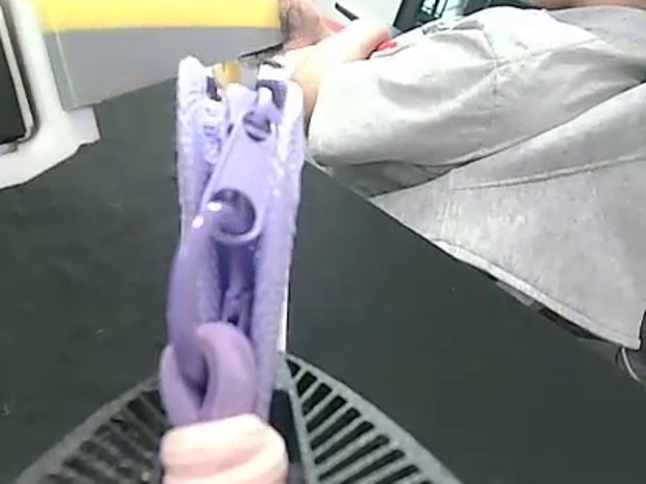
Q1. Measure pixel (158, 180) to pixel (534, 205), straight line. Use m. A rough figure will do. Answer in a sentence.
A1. The 3D distance between pixel (158, 180) and pixel (534, 205) comes to 0.35m.

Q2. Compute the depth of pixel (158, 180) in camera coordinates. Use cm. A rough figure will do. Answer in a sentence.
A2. Pixel (158, 180) appears at a camera distance of 56cm.

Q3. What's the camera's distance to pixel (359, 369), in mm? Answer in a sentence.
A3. The distance from the camera to pixel (359, 369) is 471mm.

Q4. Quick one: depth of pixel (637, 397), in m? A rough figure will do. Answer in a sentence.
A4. The z-distance from the camera to pixel (637, 397) is 0.53m.

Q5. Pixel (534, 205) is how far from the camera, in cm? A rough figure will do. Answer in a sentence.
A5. Pixel (534, 205) lies at roughly 67cm from the camera.

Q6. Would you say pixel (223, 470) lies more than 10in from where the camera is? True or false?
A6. false

